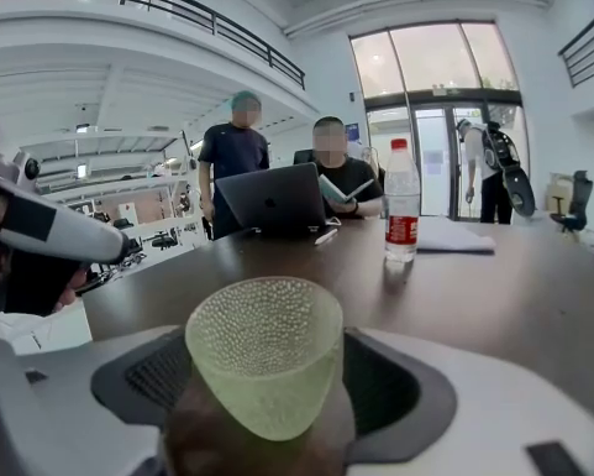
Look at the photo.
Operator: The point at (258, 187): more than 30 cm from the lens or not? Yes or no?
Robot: Yes
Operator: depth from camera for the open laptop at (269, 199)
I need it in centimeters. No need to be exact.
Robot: 54
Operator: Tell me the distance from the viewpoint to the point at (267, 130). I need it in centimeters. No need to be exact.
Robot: 443
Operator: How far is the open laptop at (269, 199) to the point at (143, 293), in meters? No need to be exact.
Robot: 0.40
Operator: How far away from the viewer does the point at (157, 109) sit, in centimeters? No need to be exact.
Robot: 222
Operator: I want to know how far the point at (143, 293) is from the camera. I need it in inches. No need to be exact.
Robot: 11
